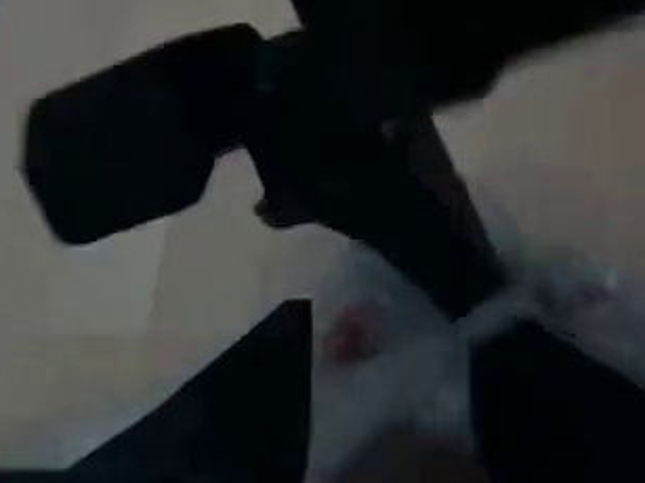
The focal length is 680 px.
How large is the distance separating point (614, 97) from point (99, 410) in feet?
0.839

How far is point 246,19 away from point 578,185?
0.172 m

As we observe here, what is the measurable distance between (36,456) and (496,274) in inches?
7.74

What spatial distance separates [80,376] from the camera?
0.269m

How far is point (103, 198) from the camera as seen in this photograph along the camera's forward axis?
0.417 feet

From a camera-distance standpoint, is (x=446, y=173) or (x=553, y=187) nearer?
(x=446, y=173)

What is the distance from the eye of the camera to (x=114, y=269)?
0.285 meters

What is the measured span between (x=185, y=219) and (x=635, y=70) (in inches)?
8.44

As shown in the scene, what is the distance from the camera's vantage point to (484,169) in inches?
11.64

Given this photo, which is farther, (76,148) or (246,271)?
(246,271)

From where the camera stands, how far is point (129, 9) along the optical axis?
0.336 m

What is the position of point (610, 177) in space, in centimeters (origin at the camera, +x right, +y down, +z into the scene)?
(12.3, -2.7, 29.0)

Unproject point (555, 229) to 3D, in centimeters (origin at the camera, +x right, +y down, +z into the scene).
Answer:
(9.7, -0.5, 28.3)

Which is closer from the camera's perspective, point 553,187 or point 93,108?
point 93,108

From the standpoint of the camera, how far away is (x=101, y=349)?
0.893 feet

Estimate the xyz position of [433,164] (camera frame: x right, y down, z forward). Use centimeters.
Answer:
(2.1, -1.5, 13.1)

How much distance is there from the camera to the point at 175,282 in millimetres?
282

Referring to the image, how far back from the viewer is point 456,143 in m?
0.302

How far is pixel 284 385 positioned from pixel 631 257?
23.9 centimetres

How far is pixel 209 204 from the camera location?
0.968 feet
